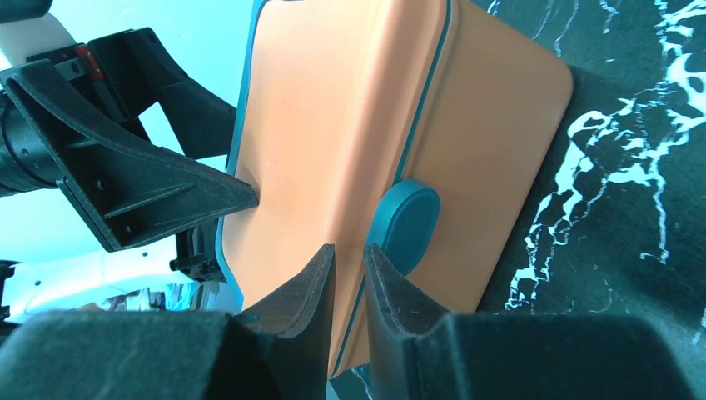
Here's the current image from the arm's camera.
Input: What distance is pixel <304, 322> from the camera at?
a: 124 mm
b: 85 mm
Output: b: 85 mm
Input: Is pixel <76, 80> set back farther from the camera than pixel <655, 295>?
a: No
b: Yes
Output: b: Yes
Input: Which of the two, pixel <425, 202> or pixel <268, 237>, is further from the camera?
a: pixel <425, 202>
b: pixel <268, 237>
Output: b: pixel <268, 237>
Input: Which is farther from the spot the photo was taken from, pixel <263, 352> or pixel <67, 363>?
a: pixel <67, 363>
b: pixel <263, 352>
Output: b: pixel <263, 352>
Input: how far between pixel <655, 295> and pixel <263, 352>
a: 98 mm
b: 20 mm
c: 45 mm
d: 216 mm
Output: d: 216 mm
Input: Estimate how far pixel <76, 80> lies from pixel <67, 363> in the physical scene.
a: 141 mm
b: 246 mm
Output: b: 246 mm
